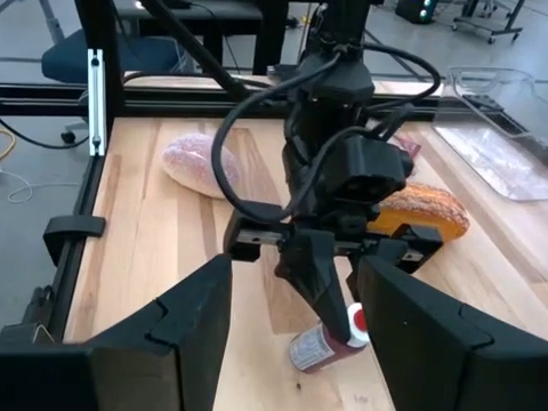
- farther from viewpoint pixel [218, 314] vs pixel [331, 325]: Pixel [331, 325].
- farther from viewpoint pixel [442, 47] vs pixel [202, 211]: Pixel [442, 47].
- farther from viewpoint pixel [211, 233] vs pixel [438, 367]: Pixel [211, 233].
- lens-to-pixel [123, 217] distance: 17.0 in.
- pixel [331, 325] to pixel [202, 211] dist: 9.9 in.
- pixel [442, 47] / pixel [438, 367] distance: 182.4 in.
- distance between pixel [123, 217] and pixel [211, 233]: 4.2 in.
